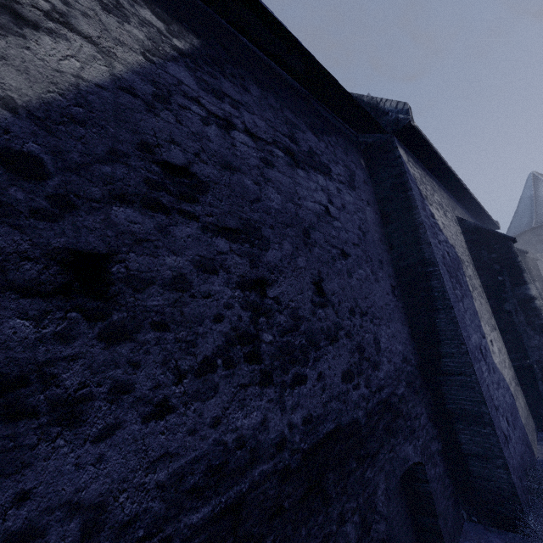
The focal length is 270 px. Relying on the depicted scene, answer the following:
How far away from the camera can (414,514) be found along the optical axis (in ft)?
13.0

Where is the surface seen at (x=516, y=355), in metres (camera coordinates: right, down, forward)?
(6.39, 2.18, 7.09)

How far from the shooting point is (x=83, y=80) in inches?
74.9

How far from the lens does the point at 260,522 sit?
183 cm

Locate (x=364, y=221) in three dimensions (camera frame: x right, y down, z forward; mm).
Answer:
(1651, -897, 4824)

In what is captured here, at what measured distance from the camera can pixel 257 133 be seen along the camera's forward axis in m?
3.23

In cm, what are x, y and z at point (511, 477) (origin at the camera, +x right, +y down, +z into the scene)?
(357, 307, 405)

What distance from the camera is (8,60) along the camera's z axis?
5.28 feet

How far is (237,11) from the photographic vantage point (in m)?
3.25

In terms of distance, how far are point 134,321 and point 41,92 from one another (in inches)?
60.3

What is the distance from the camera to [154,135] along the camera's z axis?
2186mm

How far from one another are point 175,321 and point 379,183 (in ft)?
17.2

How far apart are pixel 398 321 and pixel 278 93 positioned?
409 cm

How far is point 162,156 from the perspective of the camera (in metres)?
2.18

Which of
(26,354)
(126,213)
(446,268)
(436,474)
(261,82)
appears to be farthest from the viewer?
(446,268)

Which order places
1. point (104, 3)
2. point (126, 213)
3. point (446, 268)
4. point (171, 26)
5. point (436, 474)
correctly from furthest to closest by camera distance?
point (446, 268) → point (436, 474) → point (171, 26) → point (104, 3) → point (126, 213)

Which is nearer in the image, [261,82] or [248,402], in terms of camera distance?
[248,402]

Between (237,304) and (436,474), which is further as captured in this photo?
(436,474)

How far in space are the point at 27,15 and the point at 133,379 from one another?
243cm

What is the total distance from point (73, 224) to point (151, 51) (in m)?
1.90

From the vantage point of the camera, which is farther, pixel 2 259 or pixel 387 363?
pixel 387 363

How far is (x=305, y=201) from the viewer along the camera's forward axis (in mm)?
3547

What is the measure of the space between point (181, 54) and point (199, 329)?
2.71 metres
